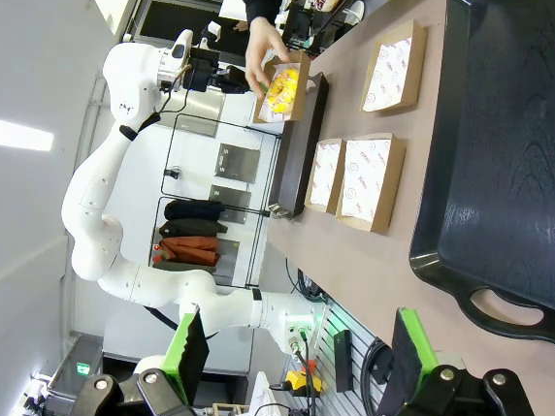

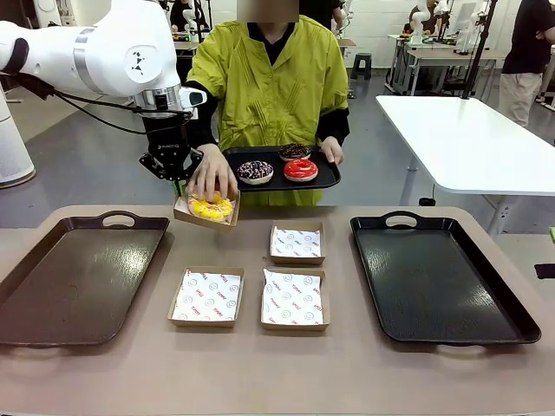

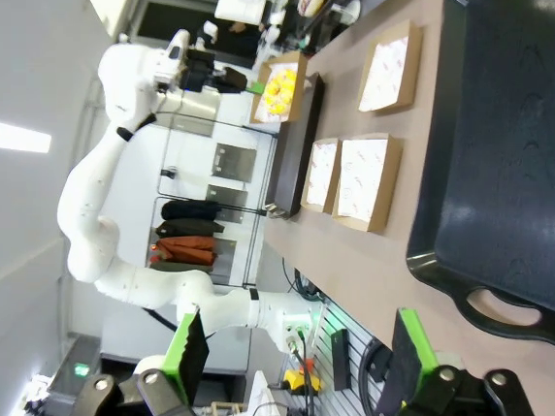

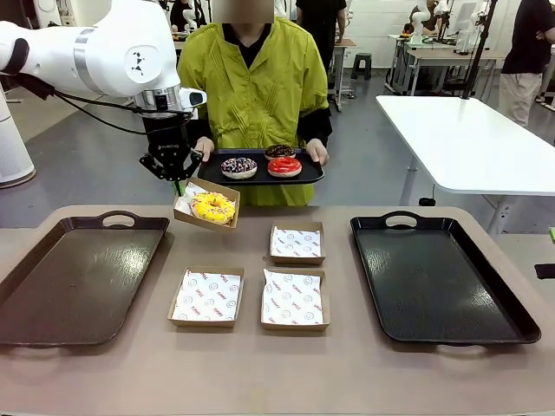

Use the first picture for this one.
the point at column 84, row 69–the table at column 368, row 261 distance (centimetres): 354.4
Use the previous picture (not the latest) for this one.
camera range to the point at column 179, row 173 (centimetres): 407.7
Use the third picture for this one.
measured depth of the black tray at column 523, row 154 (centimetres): 26.9
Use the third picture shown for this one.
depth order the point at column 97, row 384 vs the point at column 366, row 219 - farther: point at column 366, row 219
